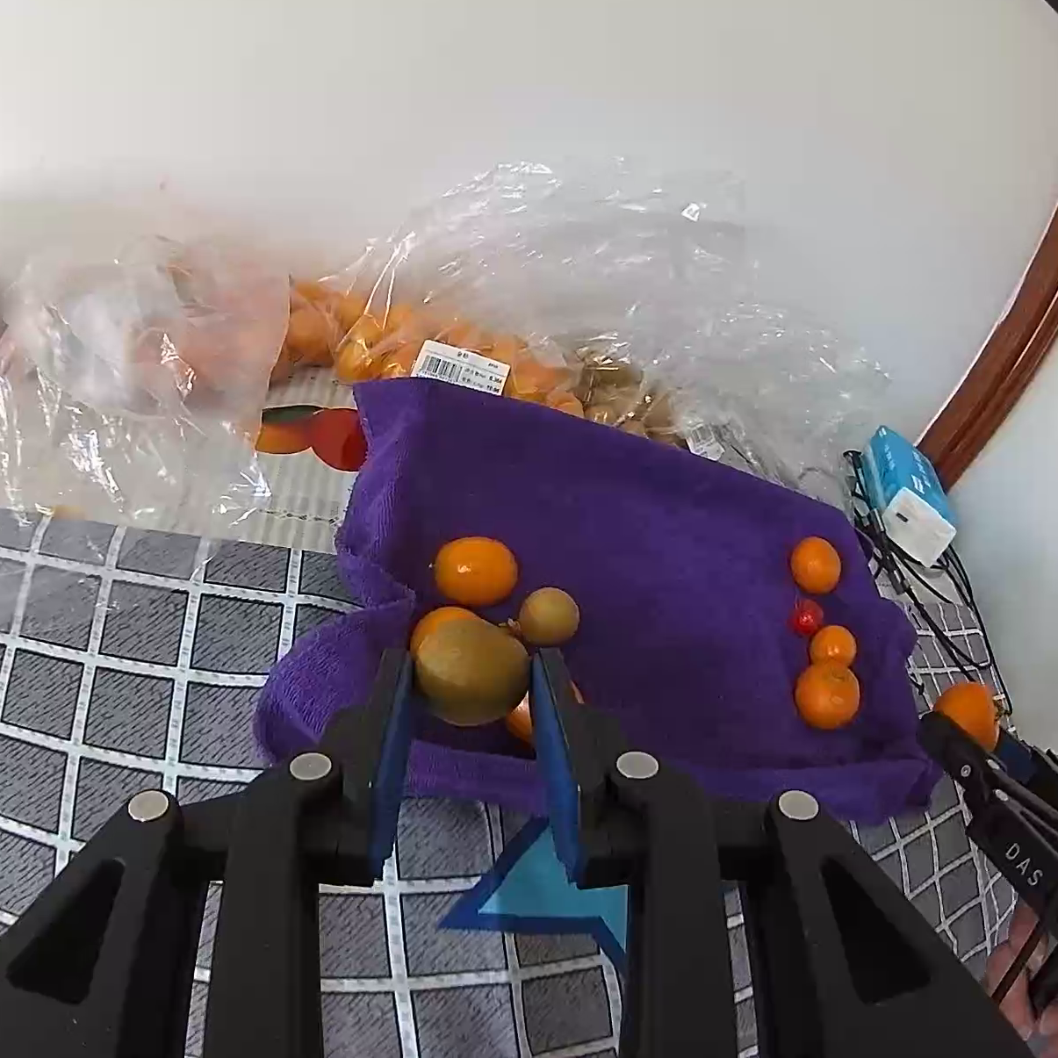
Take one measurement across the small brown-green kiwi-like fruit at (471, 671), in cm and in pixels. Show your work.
Actual size ~ 2.3 cm
Endpoints: (469, 619), (474, 725)
Size in pixels = sqrt((474 - 469)**2 + (725 - 619)**2) = 106 px
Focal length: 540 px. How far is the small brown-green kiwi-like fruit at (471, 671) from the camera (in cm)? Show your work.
Distance = focal length * actual size / size in pixels = 540 * 2.3 / 106 = 11.7 cm
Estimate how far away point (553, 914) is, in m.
0.17
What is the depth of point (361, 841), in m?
0.06
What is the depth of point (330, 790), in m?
0.07
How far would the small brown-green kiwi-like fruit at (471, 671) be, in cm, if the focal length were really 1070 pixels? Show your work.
Distance = focal length * actual size / size in pixels = 1070 * 2.3 / 106 = 23.2 cm
